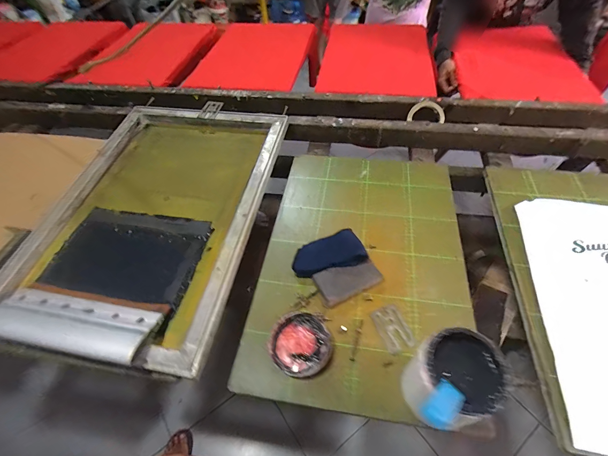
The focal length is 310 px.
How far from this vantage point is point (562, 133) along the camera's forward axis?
77.5cm

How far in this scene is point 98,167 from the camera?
0.771 meters

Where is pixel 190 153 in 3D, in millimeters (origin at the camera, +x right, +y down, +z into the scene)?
(-298, -195, 818)

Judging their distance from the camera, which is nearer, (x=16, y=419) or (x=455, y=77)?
(x=455, y=77)

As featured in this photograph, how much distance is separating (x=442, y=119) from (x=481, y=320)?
0.819 m

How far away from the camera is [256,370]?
505mm

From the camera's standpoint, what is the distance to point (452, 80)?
1106mm

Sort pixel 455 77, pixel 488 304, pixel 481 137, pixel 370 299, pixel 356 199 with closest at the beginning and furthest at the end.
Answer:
pixel 370 299
pixel 356 199
pixel 481 137
pixel 455 77
pixel 488 304

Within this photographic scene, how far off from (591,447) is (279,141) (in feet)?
2.589

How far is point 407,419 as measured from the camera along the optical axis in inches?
18.12

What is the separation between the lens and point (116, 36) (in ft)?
4.669

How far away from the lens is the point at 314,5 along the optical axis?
2.369 m

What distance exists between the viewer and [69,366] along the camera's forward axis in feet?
4.369

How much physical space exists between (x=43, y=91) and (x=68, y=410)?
49.91 inches

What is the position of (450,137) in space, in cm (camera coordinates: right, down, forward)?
(39.1, -24.0, 82.6)

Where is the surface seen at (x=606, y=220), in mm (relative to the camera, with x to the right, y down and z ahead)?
(635, -15, 651)

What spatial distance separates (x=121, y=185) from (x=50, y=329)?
0.363 m

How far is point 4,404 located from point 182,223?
4.261 feet

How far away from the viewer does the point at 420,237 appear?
26.08 inches

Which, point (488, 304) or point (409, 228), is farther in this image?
point (488, 304)

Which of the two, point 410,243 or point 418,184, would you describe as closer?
point 410,243

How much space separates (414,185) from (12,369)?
5.520 feet

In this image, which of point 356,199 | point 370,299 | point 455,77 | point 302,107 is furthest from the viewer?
point 455,77
